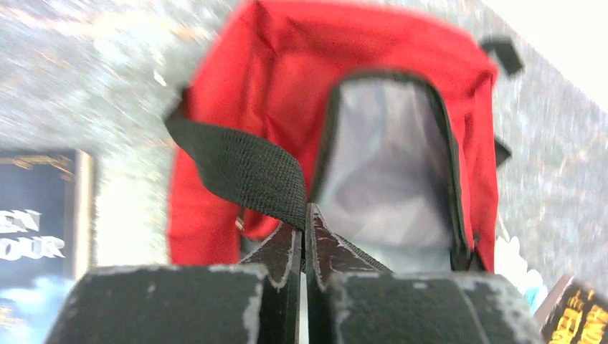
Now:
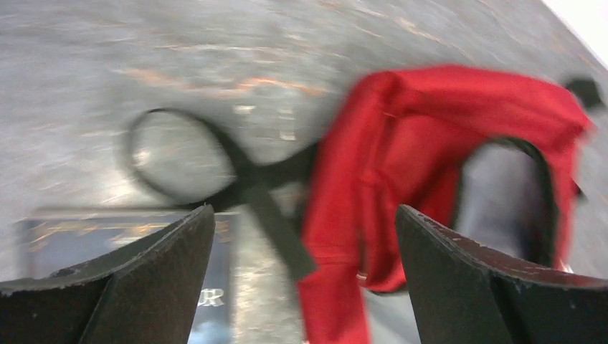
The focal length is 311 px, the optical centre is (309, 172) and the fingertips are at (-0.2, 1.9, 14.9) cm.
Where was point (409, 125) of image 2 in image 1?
[290, 65]
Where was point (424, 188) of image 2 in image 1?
[309, 133]
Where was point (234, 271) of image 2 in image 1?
[81, 218]
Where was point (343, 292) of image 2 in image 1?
[220, 243]
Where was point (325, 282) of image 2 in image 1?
[200, 232]
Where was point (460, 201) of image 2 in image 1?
[334, 129]
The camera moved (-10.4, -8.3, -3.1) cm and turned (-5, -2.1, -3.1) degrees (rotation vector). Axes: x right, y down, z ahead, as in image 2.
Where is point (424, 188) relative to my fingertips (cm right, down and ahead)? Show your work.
Match in image 1: (309, 133)
Lens distortion: small
With the camera's turn undone = (309, 133) rotated by (5, 2.1, 3.1) degrees = (323, 105)
Shift in x = 323 − 424 = -101 px
Pixels from centre = 323 − 309 = 14 px
Depth = (focal length × move right − pixels from centre × move ahead) / shift = (311 × (-10.4) − 14 × (-3.1)) / (-101) = (-3234.4 − (-43.4)) / (-101) = -3191 / (-101) = 31.6 cm
Right of the camera = (x − centre x) × depth / focal length = (424 − 309) × 31.6 / 311 = 11.7 cm
Down from the camera = (y − centre y) × depth / focal length = (188 − 172) × 31.6 / 311 = 1.6 cm
From the fingertips = (right, down, depth) − fingertips = (11.7, 1.6, 31.6) − (-0.2, 1.9, 14.9) = (11.9, -0.3, 16.7) cm
If I closed now, would that point be between the fingertips? no
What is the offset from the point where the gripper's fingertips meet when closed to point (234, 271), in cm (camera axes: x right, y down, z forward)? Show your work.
Match in image 1: (81, 218)
Lens distortion: small
With the camera's turn undone = (81, 218) rotated by (5, 2.1, 3.1) degrees = (98, 178)
Shift in x = 98 − 234 = -136 px
Pixels from centre = 98 − 309 = -211 px
Depth = (focal length × move right − pixels from centre × move ahead) / shift = (311 × (-10.4) − (-211) × (-3.1)) / (-136) = (-3234.4 − 654.1) / (-136) = -3888.5 / (-136) = 28.6 cm
Right of the camera = (x − centre x) × depth / focal length = (234 − 309) × 28.6 / 311 = -6.9 cm
Down from the camera = (y − centre y) × depth / focal length = (271 − 172) × 28.6 / 311 = 9.1 cm
From the fingertips = (right, down, depth) − fingertips = (-6.9, 9.1, 28.6) − (-0.2, 1.9, 14.9) = (-6.7, 7.2, 13.7) cm
If I closed now, would that point be between the fingertips? no
